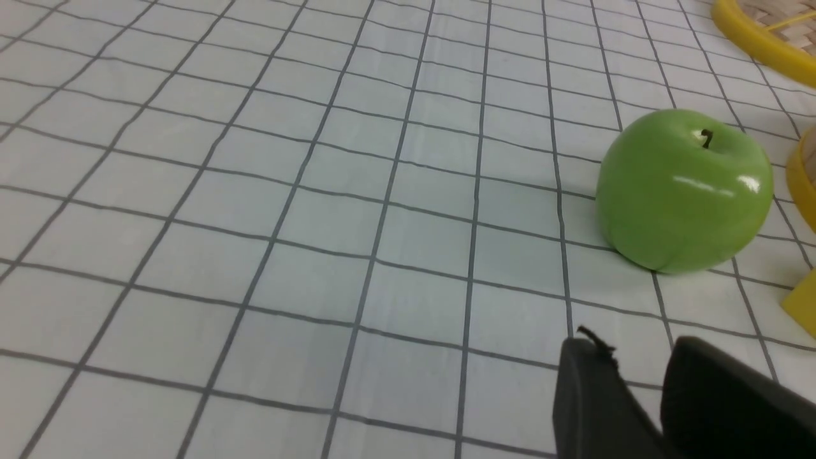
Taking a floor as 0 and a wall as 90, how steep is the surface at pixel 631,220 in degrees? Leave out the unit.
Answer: 86
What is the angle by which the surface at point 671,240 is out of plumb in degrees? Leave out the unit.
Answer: 5
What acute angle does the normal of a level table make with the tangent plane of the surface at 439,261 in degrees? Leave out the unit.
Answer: 90
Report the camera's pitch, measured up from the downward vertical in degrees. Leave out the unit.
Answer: 46
